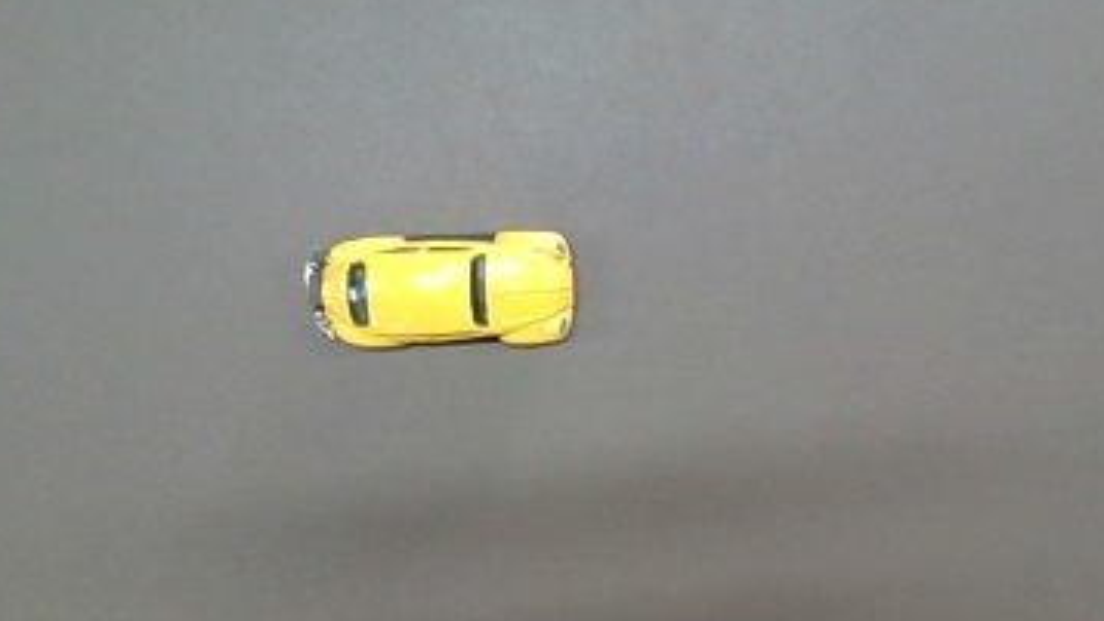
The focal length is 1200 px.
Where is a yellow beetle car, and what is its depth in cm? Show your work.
Pixel: (505, 282)
Edges: (438, 237), (440, 342)
Span in pixels = sqrt((440 - 438)**2 + (342 - 237)**2) = 105 px
Actual span ~ 4.3 cm
Distance from the camera = focal length * actual span / span in pixels = 1200 * 4.3 / 105 = 49.1 cm
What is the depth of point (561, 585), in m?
0.542
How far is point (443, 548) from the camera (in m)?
0.539
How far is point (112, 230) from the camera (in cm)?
51.7
